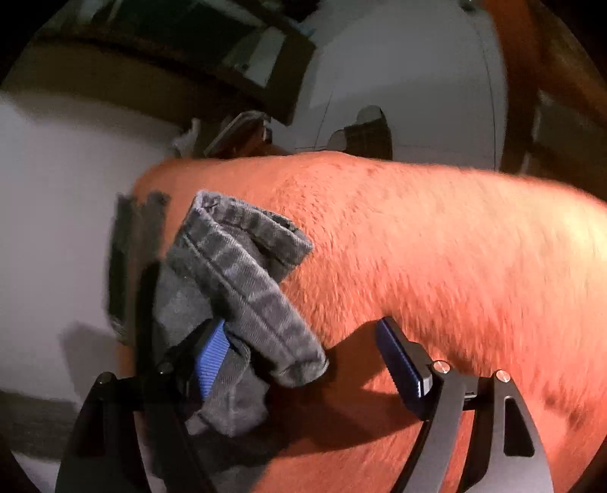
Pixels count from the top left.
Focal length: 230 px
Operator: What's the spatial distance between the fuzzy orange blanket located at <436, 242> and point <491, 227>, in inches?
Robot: Roughly 1.3 inches
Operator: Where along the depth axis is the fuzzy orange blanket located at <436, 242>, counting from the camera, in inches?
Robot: Roughly 4.2 inches
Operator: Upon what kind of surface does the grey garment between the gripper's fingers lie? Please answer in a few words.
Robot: On a fuzzy orange surface.
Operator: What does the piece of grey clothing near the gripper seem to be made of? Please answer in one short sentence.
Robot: It seems to be made of denim.
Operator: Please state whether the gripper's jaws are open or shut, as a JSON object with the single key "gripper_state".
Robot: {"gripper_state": "open"}
